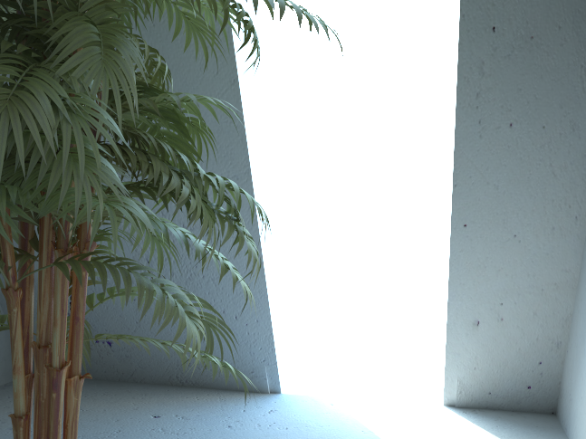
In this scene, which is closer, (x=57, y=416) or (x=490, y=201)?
(x=57, y=416)

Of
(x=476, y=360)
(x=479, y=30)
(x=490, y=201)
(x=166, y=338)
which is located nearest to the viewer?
(x=479, y=30)

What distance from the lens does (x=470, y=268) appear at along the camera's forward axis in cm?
276

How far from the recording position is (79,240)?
4.99 feet

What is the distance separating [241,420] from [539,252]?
1210 mm

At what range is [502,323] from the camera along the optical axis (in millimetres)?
2894

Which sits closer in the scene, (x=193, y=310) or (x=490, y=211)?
(x=193, y=310)

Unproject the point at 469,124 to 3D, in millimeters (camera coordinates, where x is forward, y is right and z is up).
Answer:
(2422, 539, 290)

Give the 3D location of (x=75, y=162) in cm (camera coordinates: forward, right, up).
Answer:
(112, -30, 8)

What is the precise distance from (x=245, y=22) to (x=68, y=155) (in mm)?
561

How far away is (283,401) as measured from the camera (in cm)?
321

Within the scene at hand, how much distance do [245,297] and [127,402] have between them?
171cm

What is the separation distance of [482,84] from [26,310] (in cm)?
144

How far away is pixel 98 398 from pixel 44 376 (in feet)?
5.74

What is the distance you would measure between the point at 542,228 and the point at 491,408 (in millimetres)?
923

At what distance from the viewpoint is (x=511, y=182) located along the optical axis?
2521 mm

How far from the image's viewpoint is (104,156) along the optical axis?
1554mm

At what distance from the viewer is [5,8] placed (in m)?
1.51

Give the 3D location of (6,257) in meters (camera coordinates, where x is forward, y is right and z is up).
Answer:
(1.43, -0.50, -0.07)

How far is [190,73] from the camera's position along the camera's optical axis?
2491 millimetres

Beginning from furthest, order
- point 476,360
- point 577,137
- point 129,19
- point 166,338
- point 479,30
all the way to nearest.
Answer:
point 166,338
point 476,360
point 577,137
point 479,30
point 129,19

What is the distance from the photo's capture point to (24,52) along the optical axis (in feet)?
4.41

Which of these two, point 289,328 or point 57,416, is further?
point 289,328
